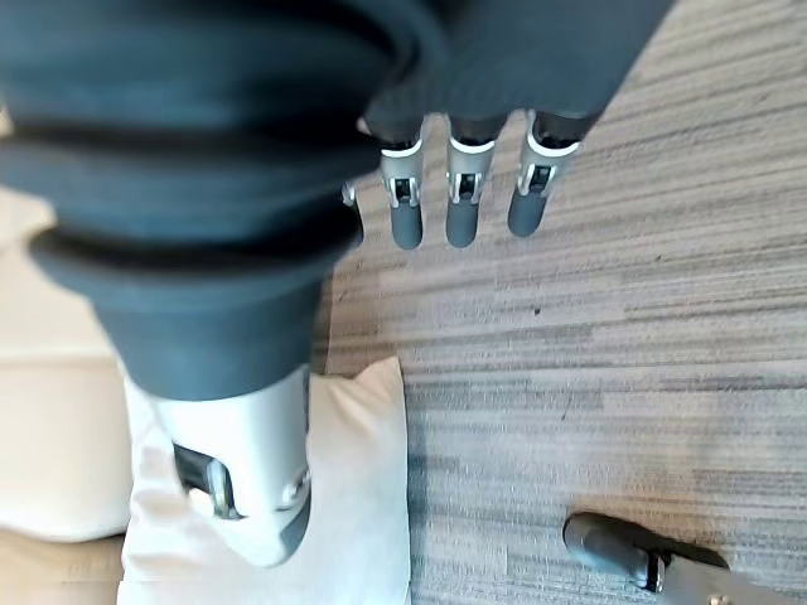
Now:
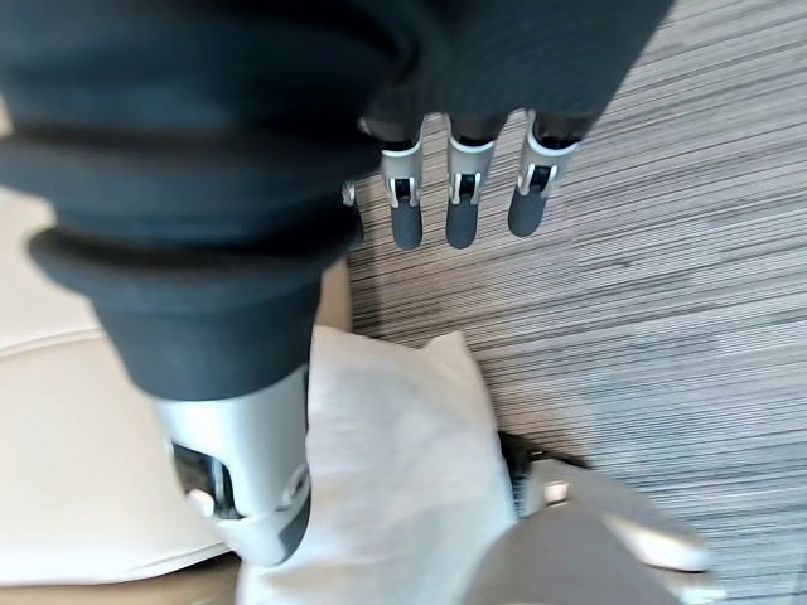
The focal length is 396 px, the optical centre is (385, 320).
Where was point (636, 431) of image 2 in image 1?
[516, 473]
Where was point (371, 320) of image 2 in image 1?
[319, 337]
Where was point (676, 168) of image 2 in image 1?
[602, 217]
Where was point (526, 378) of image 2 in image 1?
[434, 407]
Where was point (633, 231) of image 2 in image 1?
[550, 278]
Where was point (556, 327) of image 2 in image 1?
[467, 363]
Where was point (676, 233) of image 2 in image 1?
[588, 286]
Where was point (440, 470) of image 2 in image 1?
hidden
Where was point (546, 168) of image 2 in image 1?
on the gripper
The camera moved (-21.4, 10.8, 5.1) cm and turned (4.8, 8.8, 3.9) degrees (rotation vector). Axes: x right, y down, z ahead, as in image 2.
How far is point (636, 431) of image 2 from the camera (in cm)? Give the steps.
In image 1: (516, 473)
Lens distortion: small
Corrected for the turn = (516, 473) rotated by (-4.8, -8.8, -3.9) degrees = (466, 498)
Parallax in x = 466 - 636 = -170 px
Pixels from centre = 466 - 385 = 81 px
Depth = (focal length · move right - pixels from centre · move ahead) / parallax = (396 · (-21.4) - 81 · 5.1) / (-170) = (-8474.4 - 413.1) / (-170) = -8887.5 / (-170) = 52.3 cm
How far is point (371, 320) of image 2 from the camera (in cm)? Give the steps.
In image 1: (319, 337)
Lens distortion: small
Corrected for the turn = (319, 337) rotated by (-4.8, -8.8, -3.9) degrees = (256, 379)
Parallax in x = 256 - 371 = -115 px
Pixels from centre = 256 - 385 = -129 px
Depth = (focal length · move right - pixels from centre · move ahead) / parallax = (396 · (-21.4) - (-129) · 5.1) / (-115) = (-8474.4 - (-657.9)) / (-115) = -7816.5 / (-115) = 68.0 cm
